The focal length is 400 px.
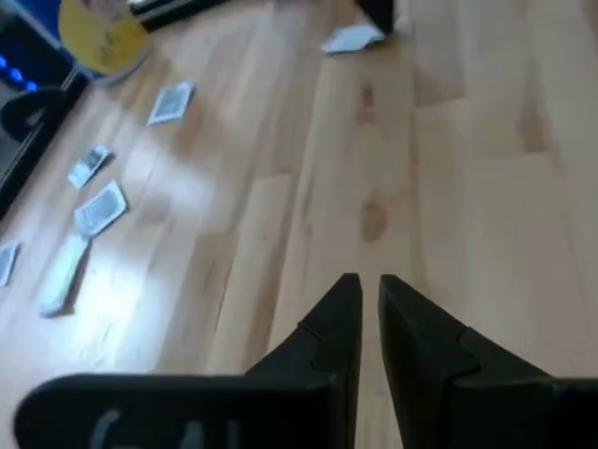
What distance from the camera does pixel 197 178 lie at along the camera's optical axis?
1.262 feet

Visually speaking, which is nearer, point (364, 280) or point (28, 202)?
point (364, 280)

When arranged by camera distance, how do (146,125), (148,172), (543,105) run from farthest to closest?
(146,125)
(148,172)
(543,105)

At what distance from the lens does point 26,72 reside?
319.2cm

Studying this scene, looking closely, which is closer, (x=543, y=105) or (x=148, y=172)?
(x=543, y=105)

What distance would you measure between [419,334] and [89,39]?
0.610m

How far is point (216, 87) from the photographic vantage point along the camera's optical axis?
46.4 cm

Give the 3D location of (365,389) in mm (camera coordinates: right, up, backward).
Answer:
(36, -89, -214)

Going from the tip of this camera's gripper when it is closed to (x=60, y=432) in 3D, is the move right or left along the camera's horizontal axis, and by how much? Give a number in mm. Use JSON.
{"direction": "left", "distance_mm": 41}

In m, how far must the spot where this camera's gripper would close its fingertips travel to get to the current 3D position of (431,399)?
0.044

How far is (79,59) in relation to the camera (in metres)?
0.561

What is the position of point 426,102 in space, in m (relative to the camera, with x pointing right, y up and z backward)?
(0.100, 0.094, -0.306)

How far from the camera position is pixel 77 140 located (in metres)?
0.547

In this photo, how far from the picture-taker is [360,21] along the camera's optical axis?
0.409 m

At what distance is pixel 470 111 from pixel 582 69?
7.8cm

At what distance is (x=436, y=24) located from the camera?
0.353 metres

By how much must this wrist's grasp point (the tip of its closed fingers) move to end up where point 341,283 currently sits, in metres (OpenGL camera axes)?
(-0.010, 0.005, 0.009)

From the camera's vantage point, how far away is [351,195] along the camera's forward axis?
0.953 feet

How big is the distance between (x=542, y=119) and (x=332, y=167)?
150 mm

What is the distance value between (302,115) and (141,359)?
0.237 m

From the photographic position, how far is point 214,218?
0.344 metres

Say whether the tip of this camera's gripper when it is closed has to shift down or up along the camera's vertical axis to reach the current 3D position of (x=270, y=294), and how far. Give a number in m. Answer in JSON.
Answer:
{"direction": "down", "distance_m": 0.028}

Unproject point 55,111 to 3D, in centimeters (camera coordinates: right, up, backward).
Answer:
(-33.7, 15.7, -59.3)

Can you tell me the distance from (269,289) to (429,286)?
0.108 metres

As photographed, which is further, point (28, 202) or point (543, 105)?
point (28, 202)

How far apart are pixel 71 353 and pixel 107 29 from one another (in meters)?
0.419

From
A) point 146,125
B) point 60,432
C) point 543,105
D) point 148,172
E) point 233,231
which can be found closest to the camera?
point 60,432
